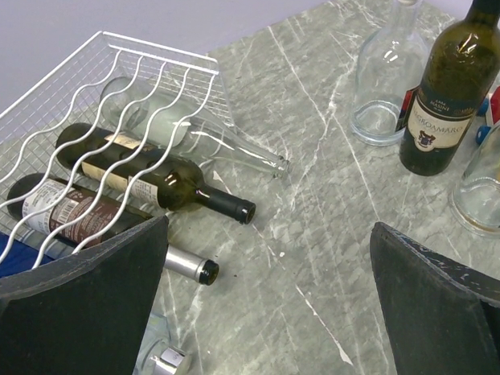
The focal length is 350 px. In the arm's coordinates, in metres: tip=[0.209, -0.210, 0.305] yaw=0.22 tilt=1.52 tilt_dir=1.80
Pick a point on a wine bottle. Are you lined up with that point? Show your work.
Wine bottle: at (469, 46)
Spot straight below the gripper: (286, 356)
Offset right in the image ≈ 0.187 m
Offset up in the image ≈ 0.243 m
Image right, in the arm's axes = (cos(yaw), sin(yaw)) = (cos(0.22), sin(0.22)) = (0.976, 0.218)
Image up, in the arm's axes = (-sin(yaw), cos(yaw)) = (-0.218, 0.976)
Move = offset right · image right + offset up · image up = 0.187 · (0.976, 0.218) + 0.243 · (-0.218, 0.976) = (0.130, 0.278) m
Goal = tip + move = (0.209, -0.210) + (0.130, 0.278) = (0.339, 0.068) m
Distance to move = √(0.130² + 0.278²) = 0.307 m
Lined up (within 0.02 m)? 0.307 ≥ 0.02, so no
